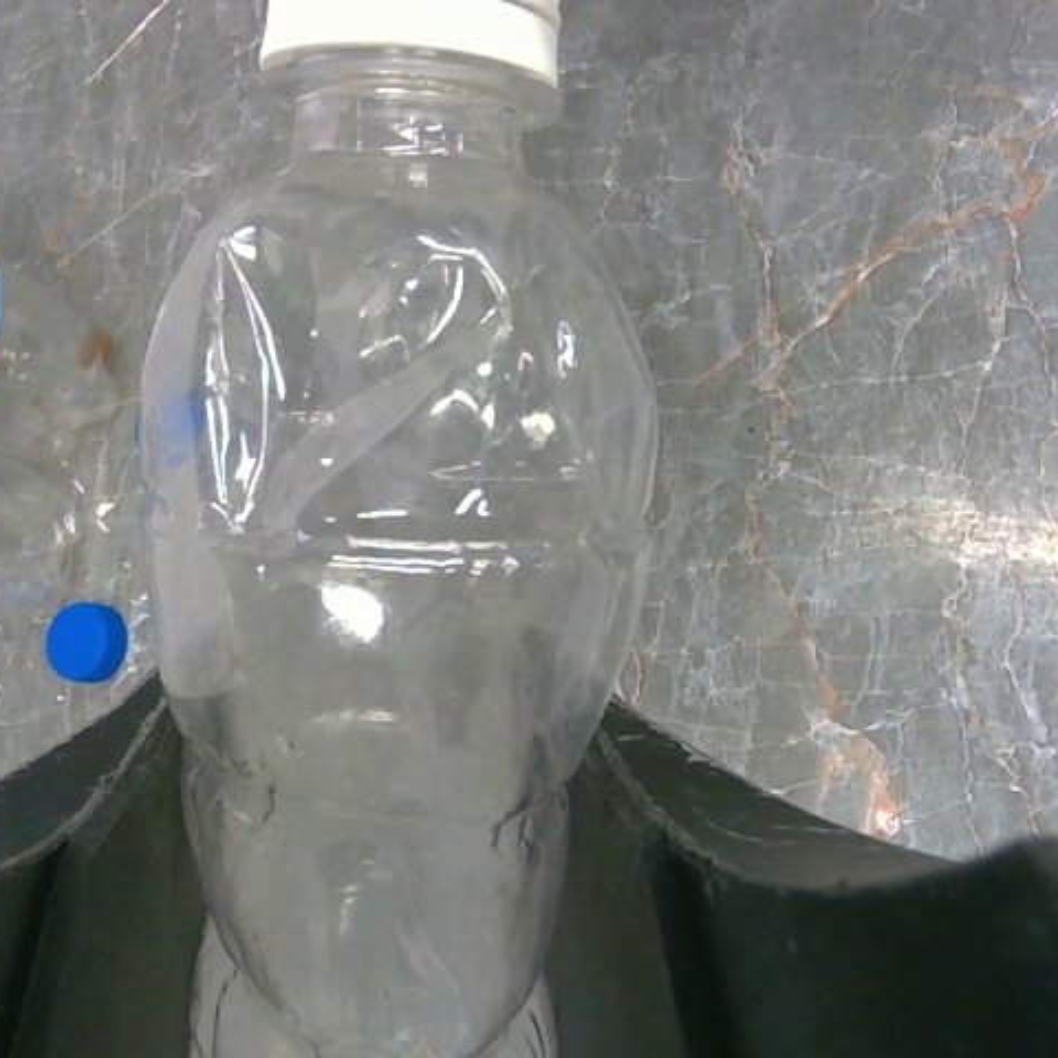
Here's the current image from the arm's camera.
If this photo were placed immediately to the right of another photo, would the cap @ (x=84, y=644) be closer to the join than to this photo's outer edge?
Yes
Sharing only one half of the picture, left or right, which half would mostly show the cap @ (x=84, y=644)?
Left
